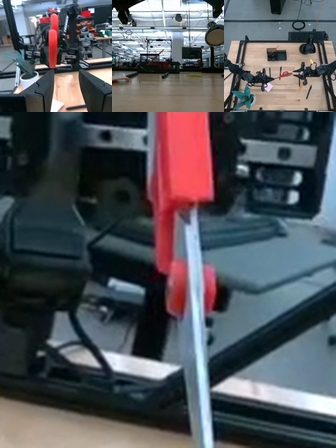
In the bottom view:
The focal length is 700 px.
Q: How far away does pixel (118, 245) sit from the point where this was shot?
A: 1.070m
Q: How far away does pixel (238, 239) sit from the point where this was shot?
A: 1.276m
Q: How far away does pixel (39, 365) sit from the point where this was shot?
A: 0.638m
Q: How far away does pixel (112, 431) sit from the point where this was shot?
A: 0.598m
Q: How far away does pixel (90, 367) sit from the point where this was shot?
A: 0.684m
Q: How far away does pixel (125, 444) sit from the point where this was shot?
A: 0.579m
